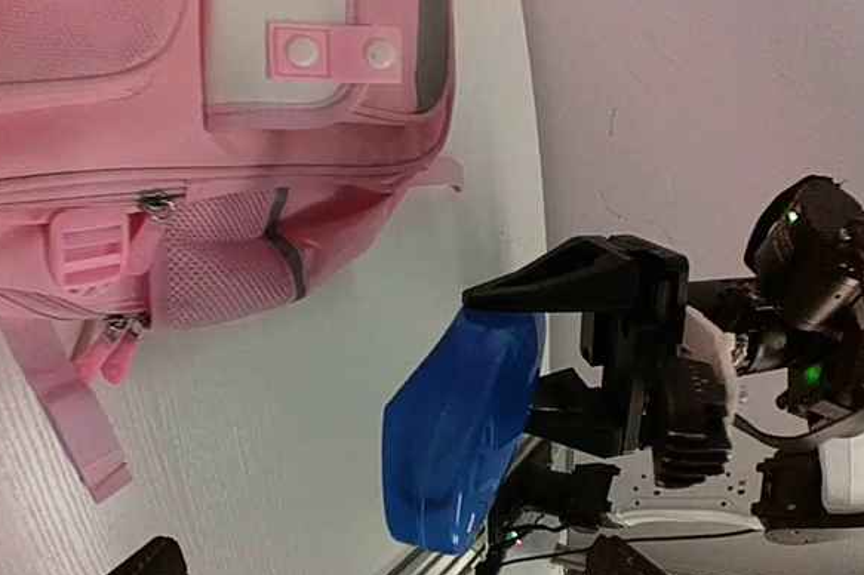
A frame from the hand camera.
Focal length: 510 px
To keep away from the grey reflective strip at pixel <271, 234>, should the gripper head left or head right? right
Judging by the picture, is the gripper right of the bag at pixel <172, 143> or left of it? right
So in this frame, is the gripper off to the right or the left of the pocket at pixel <313, 45>? right
The grey reflective strip at pixel <271, 234> stays put while the metal zip slider at pixel <156, 202> is moved to it. Is that move closer to the camera or farther from the camera? farther
To reach the pocket at pixel <313, 45> in this image, which way should the bag at pixel <172, 143> go vertically? up
In the frame, is the pocket at pixel <313, 45> to the right or to the left of the metal zip slider at pixel <156, 202>? right
When the pocket at pixel <313, 45> is moved over to the grey reflective strip at pixel <271, 234>, does it end up farther from the camera or closer to it? farther
